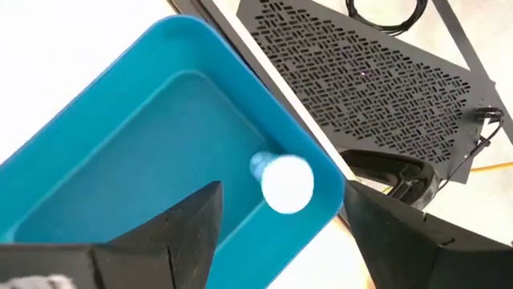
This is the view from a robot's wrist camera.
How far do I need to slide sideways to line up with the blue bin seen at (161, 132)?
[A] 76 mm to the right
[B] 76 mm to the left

B

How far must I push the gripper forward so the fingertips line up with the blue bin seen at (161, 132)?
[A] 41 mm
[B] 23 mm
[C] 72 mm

C

